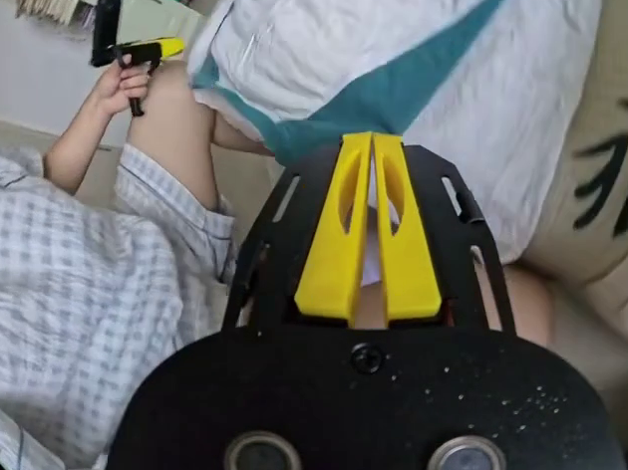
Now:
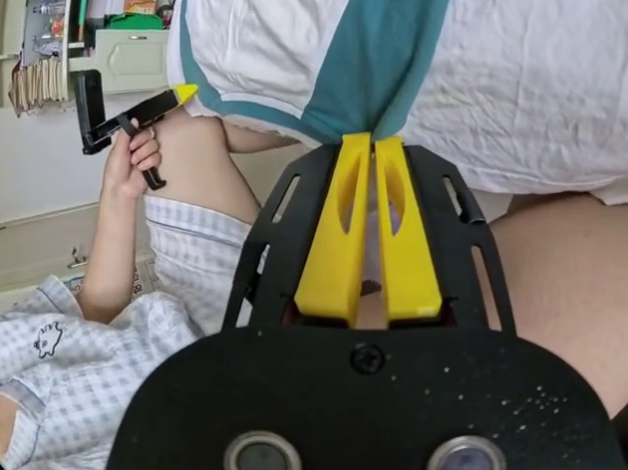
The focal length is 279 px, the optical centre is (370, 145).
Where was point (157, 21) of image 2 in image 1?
out of view
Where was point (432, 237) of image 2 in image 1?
on the gripper
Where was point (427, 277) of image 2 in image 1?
on the gripper
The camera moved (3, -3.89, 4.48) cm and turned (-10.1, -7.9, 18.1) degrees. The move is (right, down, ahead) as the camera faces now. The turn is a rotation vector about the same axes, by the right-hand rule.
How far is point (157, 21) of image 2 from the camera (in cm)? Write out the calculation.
In image 1: out of view, so can't triangulate
Depth by eye ≈ 175.8 cm
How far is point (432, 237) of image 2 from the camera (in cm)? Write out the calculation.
In image 1: it moves with the camera, so can't triangulate
Depth by eye ≈ 7.5 cm
